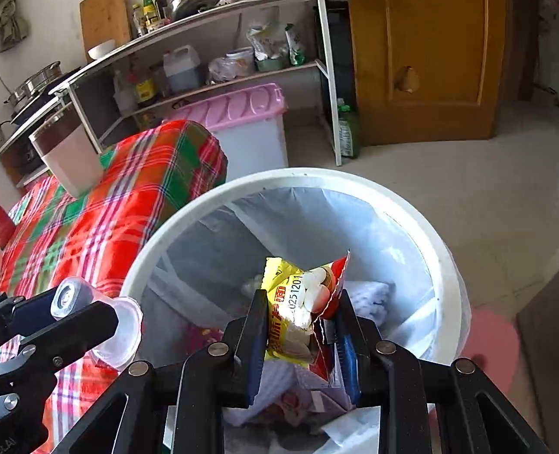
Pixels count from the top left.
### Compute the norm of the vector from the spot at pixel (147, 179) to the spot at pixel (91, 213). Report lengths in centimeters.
Roughly 9.0 centimeters in a straight line.

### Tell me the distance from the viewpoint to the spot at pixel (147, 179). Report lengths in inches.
Looks like 12.0 inches.

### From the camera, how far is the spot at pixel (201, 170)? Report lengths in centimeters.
It's 42.6 centimeters away.

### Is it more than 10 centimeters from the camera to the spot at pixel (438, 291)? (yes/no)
Yes

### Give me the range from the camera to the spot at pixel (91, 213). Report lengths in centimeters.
Close to 28.2 centimeters.

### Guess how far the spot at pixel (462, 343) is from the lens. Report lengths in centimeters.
Depth: 11.3 centimeters.

